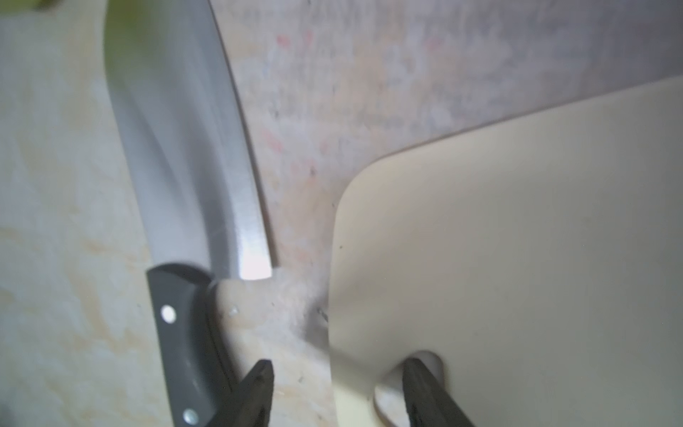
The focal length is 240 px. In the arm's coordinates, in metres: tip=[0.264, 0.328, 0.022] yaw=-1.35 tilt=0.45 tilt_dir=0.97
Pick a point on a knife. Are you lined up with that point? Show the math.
Knife: pixel (185, 147)
Going straight down, the gripper lands at: (341, 353)
Gap right in the picture ~ -0.076 m
Gap up in the picture ~ 0.077 m
Picture right, in the arm's axes = (cos(yaw), sin(yaw)) = (cos(-1.35), sin(-1.35)) = (0.219, -0.976)
Picture up, in the arm's axes = (-sin(yaw), cos(yaw)) = (0.976, 0.219)
Move = gap right * picture right + gap up * picture up = -0.076 * (0.219, -0.976) + 0.077 * (0.976, 0.219) = (0.059, 0.091) m
Target = tip + move = (0.264, 0.328) + (0.059, 0.091) = (0.323, 0.419) m
Length of the move = sqrt(0.059**2 + 0.091**2) = 0.108 m
Lined up (within 0.02 m)? 0.108 >= 0.02, so no
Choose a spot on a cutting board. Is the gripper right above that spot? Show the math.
Cutting board: pixel (517, 259)
Going straight down, the gripper lands at: (341, 353)
Gap right in the picture ~ 0.057 m
Gap up in the picture ~ 0.041 m
Picture right, in the arm's axes = (cos(yaw), sin(yaw)) = (cos(-1.35), sin(-1.35)) = (0.219, -0.976)
Picture up, in the arm's axes = (-sin(yaw), cos(yaw)) = (0.976, 0.219)
Move = gap right * picture right + gap up * picture up = 0.057 * (0.219, -0.976) + 0.041 * (0.976, 0.219) = (0.052, -0.047) m
Target = tip + move = (0.264, 0.328) + (0.052, -0.047) = (0.316, 0.281) m
Length of the move = sqrt(0.052**2 + (-0.047)**2) = 0.070 m
Lined up (within 0.02 m)? 0.070 >= 0.02, so no
